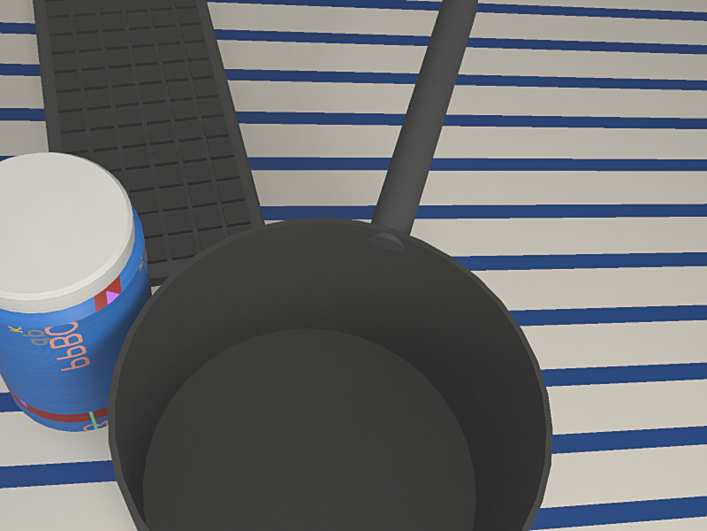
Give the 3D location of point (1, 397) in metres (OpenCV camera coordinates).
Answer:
(-0.201, 0.075, 0.460)

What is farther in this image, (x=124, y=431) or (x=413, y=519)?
(x=413, y=519)

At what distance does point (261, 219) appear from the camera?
1.749 feet

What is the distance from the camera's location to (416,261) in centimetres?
42.7

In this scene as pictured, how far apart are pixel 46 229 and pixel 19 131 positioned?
0.247 metres

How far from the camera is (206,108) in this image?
22.61 inches

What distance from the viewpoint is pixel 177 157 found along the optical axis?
547mm

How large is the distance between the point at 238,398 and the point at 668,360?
284mm

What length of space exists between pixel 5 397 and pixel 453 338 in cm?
25.7

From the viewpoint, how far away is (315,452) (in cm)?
46.4

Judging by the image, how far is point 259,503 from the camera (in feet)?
1.456

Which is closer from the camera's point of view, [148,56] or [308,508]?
[308,508]

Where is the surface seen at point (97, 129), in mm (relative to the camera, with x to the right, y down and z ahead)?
(-176, -93, 554)

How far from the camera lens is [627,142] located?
2.094ft

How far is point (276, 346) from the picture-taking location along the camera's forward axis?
496 millimetres

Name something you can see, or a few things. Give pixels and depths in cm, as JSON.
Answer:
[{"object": "keyboard", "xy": [149, 117], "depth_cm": 56.3}]

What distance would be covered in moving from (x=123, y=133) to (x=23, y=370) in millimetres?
218

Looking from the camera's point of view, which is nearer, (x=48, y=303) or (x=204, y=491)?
(x=48, y=303)
